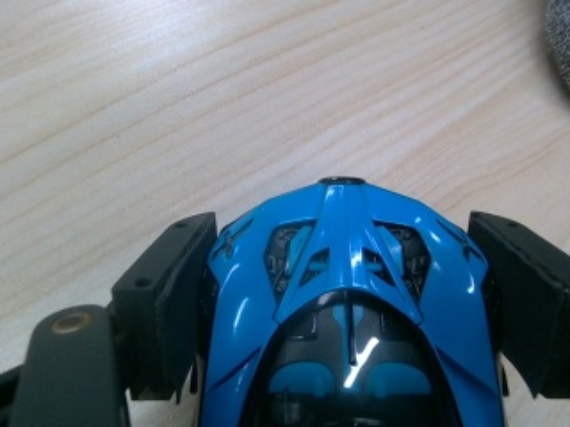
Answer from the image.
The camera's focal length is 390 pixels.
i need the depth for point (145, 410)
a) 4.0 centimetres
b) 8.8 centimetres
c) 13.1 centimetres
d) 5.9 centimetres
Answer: b) 8.8 centimetres
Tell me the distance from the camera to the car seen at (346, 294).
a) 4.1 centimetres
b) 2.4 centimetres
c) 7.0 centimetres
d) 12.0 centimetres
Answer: c) 7.0 centimetres
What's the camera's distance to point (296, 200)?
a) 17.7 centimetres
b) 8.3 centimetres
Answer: b) 8.3 centimetres
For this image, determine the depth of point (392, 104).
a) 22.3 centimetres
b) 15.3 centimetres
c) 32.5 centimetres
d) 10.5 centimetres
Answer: b) 15.3 centimetres
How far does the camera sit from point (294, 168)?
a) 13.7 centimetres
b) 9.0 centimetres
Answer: a) 13.7 centimetres
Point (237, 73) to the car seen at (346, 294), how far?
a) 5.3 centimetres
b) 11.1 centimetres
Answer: b) 11.1 centimetres
